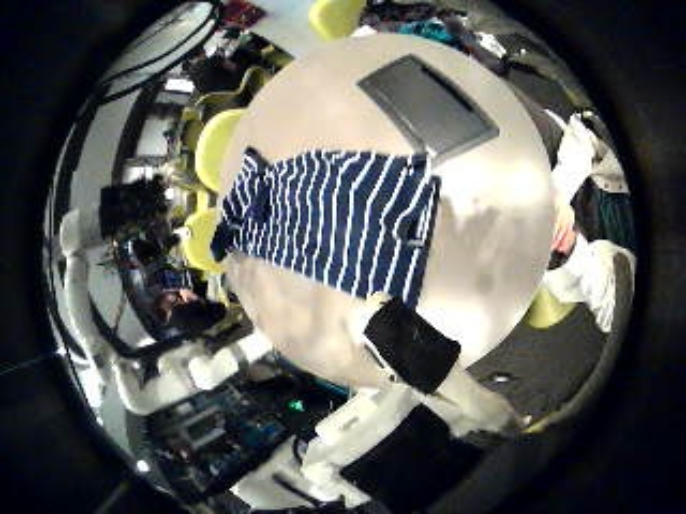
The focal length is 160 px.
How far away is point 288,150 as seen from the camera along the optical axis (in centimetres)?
31.4

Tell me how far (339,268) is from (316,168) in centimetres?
18.4

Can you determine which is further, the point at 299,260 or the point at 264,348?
the point at 264,348

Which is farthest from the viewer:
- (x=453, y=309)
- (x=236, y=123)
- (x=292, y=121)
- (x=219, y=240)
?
(x=236, y=123)

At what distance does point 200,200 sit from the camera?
60.10 inches

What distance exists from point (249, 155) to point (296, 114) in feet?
0.575

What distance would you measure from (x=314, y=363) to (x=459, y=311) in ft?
1.165

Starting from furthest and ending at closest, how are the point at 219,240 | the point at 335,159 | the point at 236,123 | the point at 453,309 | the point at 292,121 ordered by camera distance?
the point at 236,123, the point at 219,240, the point at 292,121, the point at 335,159, the point at 453,309

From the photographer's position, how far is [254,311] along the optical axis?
479mm

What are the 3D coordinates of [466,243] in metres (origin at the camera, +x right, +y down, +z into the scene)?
(0.172, -0.013, 0.180)

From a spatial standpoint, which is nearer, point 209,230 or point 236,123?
point 236,123

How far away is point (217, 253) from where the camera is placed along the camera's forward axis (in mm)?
398

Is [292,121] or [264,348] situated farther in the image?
[264,348]

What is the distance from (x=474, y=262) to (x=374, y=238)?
0.484 feet

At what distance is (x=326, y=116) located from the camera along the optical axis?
25.5 cm

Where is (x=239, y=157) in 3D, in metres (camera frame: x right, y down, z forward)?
(-0.320, -0.310, 0.425)

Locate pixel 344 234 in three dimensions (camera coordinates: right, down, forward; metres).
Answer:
(0.011, -0.030, 0.262)

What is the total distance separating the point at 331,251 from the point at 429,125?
10.08 inches

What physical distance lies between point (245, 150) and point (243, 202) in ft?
0.555

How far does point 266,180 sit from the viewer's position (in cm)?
33.5

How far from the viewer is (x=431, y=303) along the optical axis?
21.3 cm

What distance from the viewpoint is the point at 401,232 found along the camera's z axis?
0.664ft

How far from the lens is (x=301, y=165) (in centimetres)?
28.7
